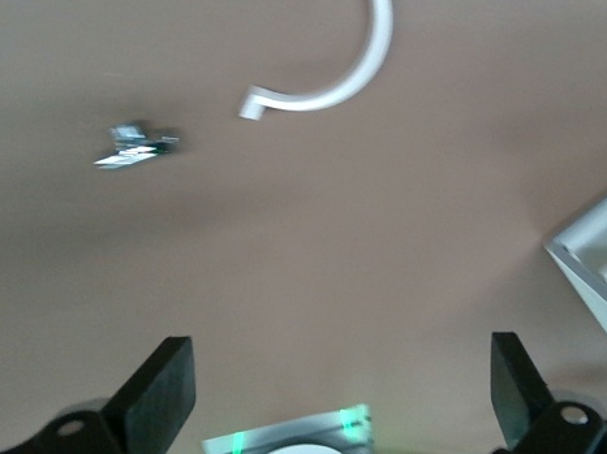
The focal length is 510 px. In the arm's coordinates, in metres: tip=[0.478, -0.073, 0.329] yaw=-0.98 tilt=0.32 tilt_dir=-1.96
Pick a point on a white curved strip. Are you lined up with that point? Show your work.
White curved strip: pixel (261, 98)
Spot straight below the gripper: (300, 106)
Gap right in the picture ~ -0.035 m
Gap up in the picture ~ 0.011 m
Picture right, in the arm's axes = (cos(yaw), sin(yaw)) = (cos(-0.98), sin(-0.98)) = (0.557, -0.830)
Picture up, in the arm's axes = (-sin(yaw), cos(yaw)) = (0.830, 0.557)
Move = gap right * picture right + gap up * picture up = -0.035 * (0.557, -0.830) + 0.011 * (0.830, 0.557) = (-0.010, 0.035) m
New position = tip + move = (0.478, -0.073) + (-0.010, 0.035) = (0.468, -0.038) m
Distance to move = sqrt((-0.010)**2 + 0.035**2) = 0.036 m
Lined up (within 0.02 m)? 0.036 >= 0.02, so no
